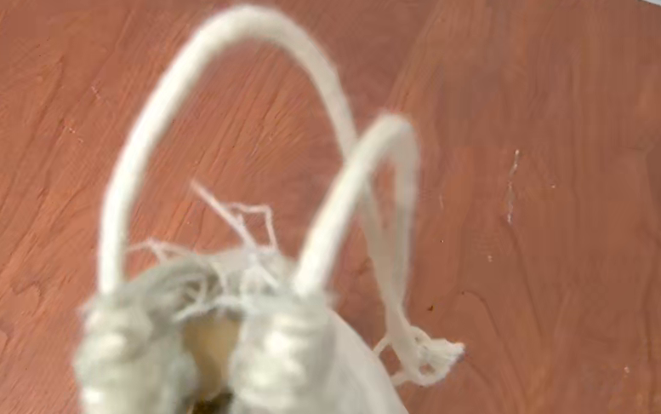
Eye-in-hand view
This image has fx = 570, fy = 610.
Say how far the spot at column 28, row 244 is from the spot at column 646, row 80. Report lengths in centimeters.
The spot at column 646, row 80 lies at a distance from the spot at column 28, row 244 of about 45.4 cm.
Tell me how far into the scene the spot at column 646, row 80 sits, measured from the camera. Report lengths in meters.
The spot at column 646, row 80 is at a depth of 0.450 m.
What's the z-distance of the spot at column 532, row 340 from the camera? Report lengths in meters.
Along the camera's viewing axis, the spot at column 532, row 340 is 0.377 m out.
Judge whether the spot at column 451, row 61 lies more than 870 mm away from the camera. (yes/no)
No
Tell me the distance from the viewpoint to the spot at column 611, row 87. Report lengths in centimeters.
Looking through the camera, the spot at column 611, row 87 is about 44.7 cm away.
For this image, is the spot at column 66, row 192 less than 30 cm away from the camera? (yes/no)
No
